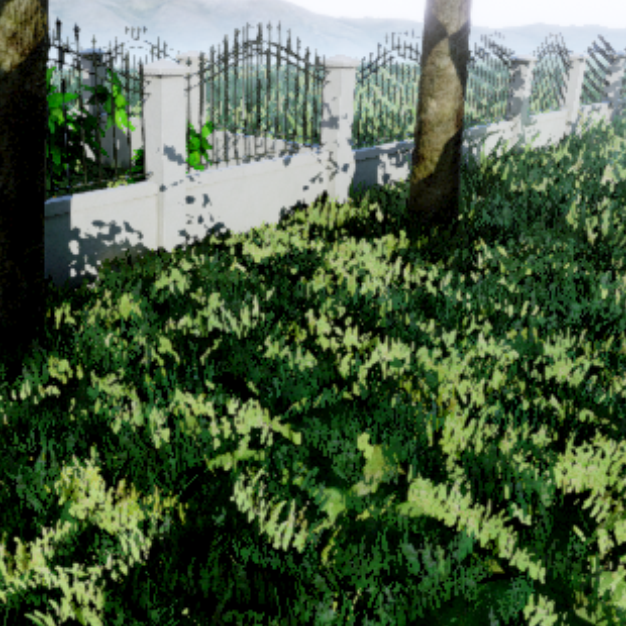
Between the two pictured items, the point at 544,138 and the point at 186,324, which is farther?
the point at 544,138

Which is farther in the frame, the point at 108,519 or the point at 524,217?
the point at 524,217

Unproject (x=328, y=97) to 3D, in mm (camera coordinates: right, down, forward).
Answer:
(207, -3242, 9477)

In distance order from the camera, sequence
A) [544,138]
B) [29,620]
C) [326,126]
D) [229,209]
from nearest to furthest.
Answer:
[29,620] < [229,209] < [326,126] < [544,138]

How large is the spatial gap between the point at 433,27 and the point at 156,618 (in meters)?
6.74

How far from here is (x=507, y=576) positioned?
397 centimetres

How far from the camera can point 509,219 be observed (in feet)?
29.7

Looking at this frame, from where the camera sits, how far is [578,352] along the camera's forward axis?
5.73 m

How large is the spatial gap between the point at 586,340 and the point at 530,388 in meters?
0.92

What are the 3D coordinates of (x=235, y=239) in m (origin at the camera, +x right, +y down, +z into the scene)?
(-1.00, -0.96, 8.05)

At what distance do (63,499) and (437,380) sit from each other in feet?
9.51

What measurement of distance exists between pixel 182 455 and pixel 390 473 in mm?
1270

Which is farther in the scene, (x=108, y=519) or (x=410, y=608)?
(x=108, y=519)

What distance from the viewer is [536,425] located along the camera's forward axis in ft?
16.9

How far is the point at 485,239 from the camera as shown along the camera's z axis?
8.35 metres

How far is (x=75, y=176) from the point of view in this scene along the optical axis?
13.0m

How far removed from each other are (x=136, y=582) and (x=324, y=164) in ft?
24.7

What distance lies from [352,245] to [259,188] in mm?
1624

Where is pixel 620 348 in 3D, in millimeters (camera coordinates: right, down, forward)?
(2492, 242, 5837)

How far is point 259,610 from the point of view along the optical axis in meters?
3.32

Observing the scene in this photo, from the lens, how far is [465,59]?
759cm

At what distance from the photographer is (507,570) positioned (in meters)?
4.00

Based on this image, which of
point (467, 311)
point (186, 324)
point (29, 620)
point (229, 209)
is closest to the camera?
point (29, 620)
